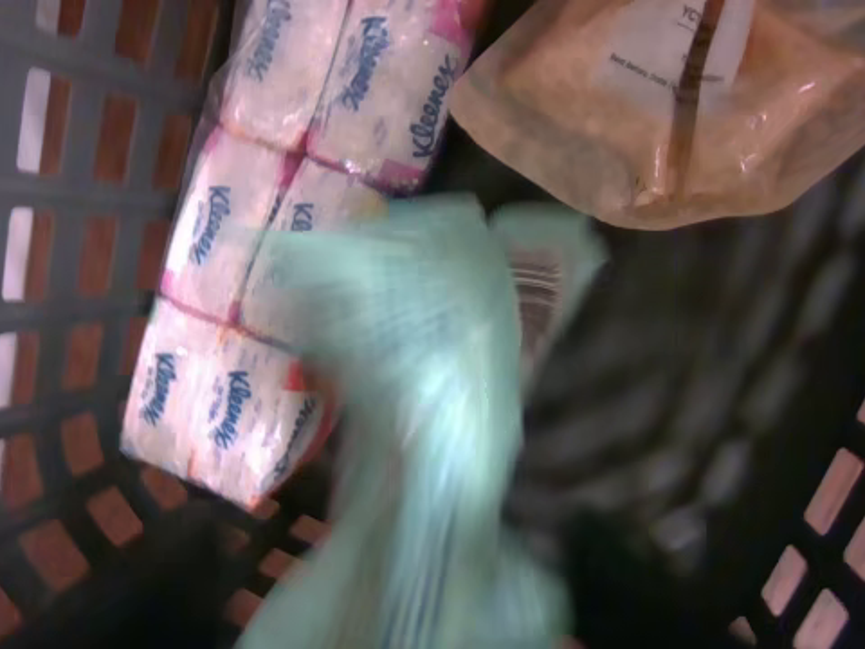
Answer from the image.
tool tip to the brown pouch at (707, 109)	13.0 centimetres
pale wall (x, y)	not in this picture
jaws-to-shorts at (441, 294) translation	no shorts in view
